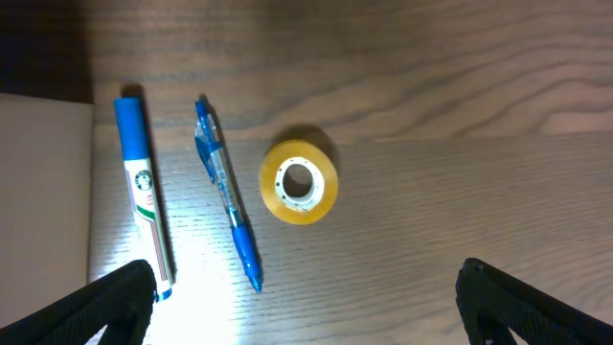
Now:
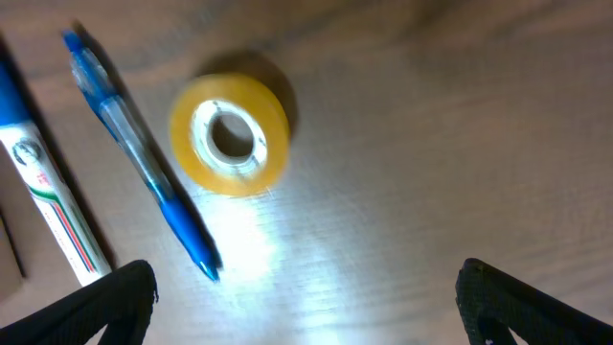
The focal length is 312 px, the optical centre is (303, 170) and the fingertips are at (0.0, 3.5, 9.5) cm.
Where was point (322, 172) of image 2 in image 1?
[352, 212]
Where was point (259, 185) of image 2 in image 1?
[311, 218]
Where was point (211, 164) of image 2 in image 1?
[283, 200]
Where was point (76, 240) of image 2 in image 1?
[159, 252]
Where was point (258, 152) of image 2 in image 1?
[314, 195]
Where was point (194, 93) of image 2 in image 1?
[281, 151]
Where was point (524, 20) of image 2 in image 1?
[475, 126]
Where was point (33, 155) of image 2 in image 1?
[148, 184]
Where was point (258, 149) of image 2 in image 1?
[315, 193]
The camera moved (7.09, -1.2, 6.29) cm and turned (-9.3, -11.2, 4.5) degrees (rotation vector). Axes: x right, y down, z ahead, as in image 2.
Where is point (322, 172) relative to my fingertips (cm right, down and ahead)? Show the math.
Same point in image 1: (352, 212)
Lens distortion: small
Corrected for the turn = (352, 212) rotated by (9.3, 11.2, -4.5) degrees = (418, 155)
Disparity in x = 418 - 322 = 96 px
Pixels from centre = 418 - 303 = 115 px
Depth = (focal length * move right - pixels from centre * move ahead) / disparity = (312 * 7.09 - 115 * 6.29) / 96 = (2212.08 - 723.35) / 96 = 1488.73 / 96 = 15.5 cm
Right of the camera = (x - centre x) * depth / focal length = (322 - 303) * 15.5 / 312 = 0.9 cm
Down from the camera = (y - centre y) * depth / focal length = (172 - 170) * 15.5 / 312 = 0.1 cm
Offset = (right, down, depth) - fingertips = (0.9, 0.1, 15.5) - (0.0, 3.5, 9.5) = (0.9, -3.4, 6.0) cm
Would closing now pinch that exact spot? no
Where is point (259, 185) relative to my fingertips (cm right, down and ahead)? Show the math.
Same point in image 1: (311, 218)
Lens distortion: small
Corrected for the turn = (311, 218) rotated by (9.3, 11.2, -4.5) degrees = (375, 164)
Disparity in x = 375 - 259 = 116 px
Pixels from centre = 375 - 303 = 72 px
Depth = (focal length * move right - pixels from centre * move ahead) / disparity = (312 * 7.09 - 72 * 6.29) / 116 = (2212.08 - 452.88) / 116 = 1759.2 / 116 = 15.2 cm
Right of the camera = (x - centre x) * depth / focal length = (259 - 303) * 15.2 / 312 = -2.1 cm
Down from the camera = (y - centre y) * depth / focal length = (185 - 170) * 15.2 / 312 = 0.7 cm
Offset = (right, down, depth) - fingertips = (-2.1, 0.7, 15.2) - (0.0, 3.5, 9.5) = (-2.1, -2.8, 5.7) cm
Would closing now pinch that exact spot? no
